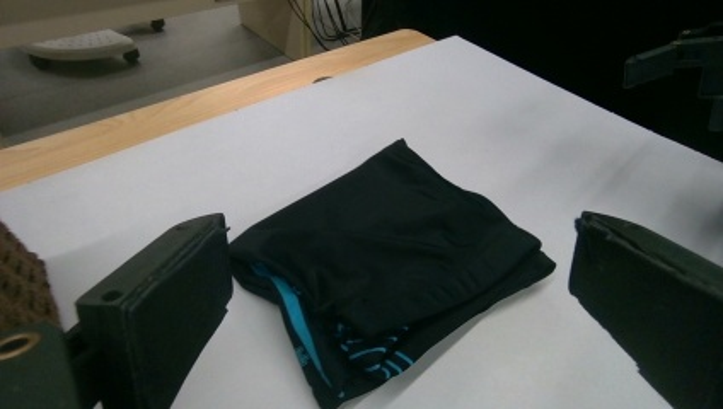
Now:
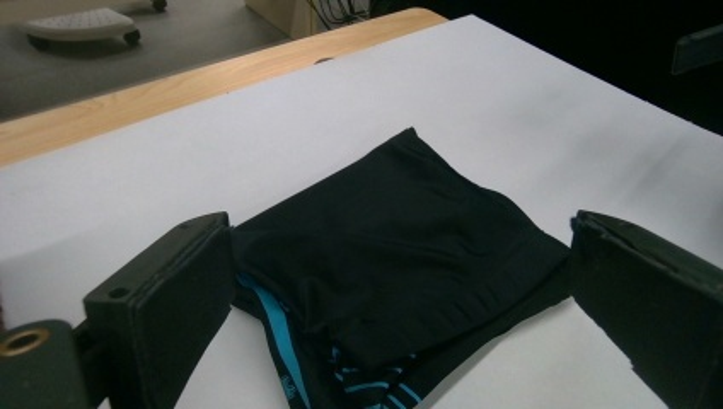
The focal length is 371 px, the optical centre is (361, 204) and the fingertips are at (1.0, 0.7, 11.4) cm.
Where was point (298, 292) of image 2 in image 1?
[308, 279]
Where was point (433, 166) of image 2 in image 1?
[422, 172]
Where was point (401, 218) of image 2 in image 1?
[394, 217]
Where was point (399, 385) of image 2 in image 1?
[395, 353]
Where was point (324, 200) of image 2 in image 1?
[327, 202]
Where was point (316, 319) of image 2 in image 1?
[324, 300]
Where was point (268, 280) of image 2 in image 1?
[282, 269]
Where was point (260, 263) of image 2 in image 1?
[274, 255]
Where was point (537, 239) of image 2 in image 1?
[511, 232]
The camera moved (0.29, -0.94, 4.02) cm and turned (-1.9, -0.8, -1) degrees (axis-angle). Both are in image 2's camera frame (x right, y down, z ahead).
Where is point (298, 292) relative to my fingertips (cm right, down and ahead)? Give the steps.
In image 1: (308, 279)
Lens distortion: small
Without the rotation = (308, 279) rotated by (1.9, 0.8, 1) degrees = (312, 265)
Shift in y = 265 − 292 = -27 px
Pixels from centre = 265 − 204 = 61 px
Depth = (focal length × move down − pixels from centre × move ahead) / shift = (371 × (-0.94) − 61 × 4.02) / (-27) = (-348.74 − 245.22) / (-27) = -593.96 / (-27) = 22.0 cm
Right of the camera = (x − centre x) × depth / focal length = (298 − 361) × 22.0 / 371 = -3.7 cm
Down from the camera = (y − centre y) × depth / focal length = (292 − 204) × 22.0 / 371 = 5.2 cm
Offset = (right, down, depth) − fingertips = (-3.7, 5.2, 22.0) − (1.0, 0.7, 11.4) = (-4.7, 4.5, 10.6) cm
Between the fingers? no
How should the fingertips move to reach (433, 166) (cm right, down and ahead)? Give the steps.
In image 1: (422, 172)
Lens distortion: small
Without the rotation = (422, 172) rotated by (1.9, 0.8, 1) degrees = (428, 161)
Shift in x = 428 − 433 = -5 px, too small to triangulate
Estimated depth ≈ 29.0 cm
Right of the camera = (x − centre x) × depth / focal length = (433 − 361) × 29.0 / 371 = 5.6 cm
Down from the camera = (y − centre y) × depth / focal length = (166 − 204) × 29.0 / 371 = -3.0 cm
Offset = (right, down, depth) − fingertips = (5.6, -3.0, 29.0) − (1.0, 0.7, 11.4) = (4.6, -3.7, 17.6) cm
Between the fingers? no
